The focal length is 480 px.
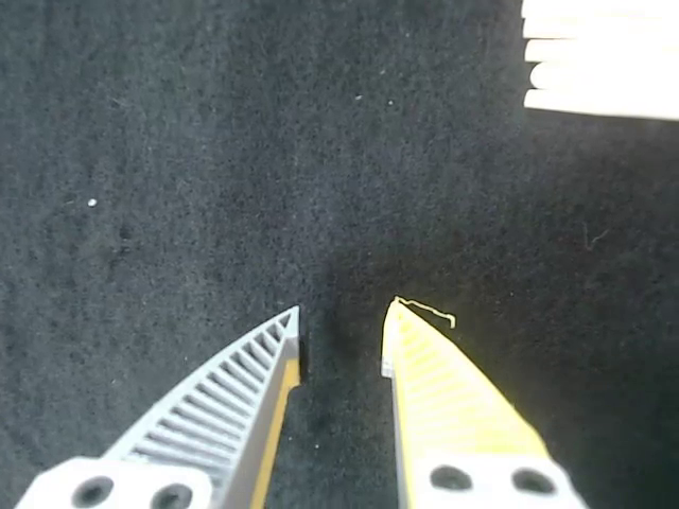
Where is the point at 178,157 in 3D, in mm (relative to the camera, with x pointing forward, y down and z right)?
(131, -25, -40)

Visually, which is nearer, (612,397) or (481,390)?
(481,390)

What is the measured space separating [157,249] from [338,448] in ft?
0.247

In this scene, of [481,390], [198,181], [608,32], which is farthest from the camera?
[198,181]

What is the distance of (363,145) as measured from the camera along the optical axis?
124mm

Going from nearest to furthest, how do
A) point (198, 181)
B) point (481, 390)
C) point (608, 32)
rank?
point (481, 390) → point (608, 32) → point (198, 181)

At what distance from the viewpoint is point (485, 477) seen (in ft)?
0.209

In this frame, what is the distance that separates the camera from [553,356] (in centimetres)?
12.4

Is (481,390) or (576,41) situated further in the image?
(576,41)

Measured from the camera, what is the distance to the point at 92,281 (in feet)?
0.458

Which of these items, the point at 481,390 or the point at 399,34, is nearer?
the point at 481,390

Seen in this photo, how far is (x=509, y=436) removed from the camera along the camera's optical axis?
7.5cm

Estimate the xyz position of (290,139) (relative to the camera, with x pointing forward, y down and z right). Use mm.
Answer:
(126, -29, -10)

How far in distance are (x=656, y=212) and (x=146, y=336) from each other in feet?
0.451

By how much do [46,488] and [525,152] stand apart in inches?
4.62

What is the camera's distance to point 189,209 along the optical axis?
13.3 cm

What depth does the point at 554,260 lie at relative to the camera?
0.121 metres

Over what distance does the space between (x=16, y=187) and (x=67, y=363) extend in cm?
5.3

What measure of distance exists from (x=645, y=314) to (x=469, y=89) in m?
0.071

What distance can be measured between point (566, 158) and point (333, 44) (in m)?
0.064

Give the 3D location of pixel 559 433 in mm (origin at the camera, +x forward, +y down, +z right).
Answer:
(127, 48, 61)

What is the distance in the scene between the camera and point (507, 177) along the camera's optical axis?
12.0cm

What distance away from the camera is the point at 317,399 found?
134 mm
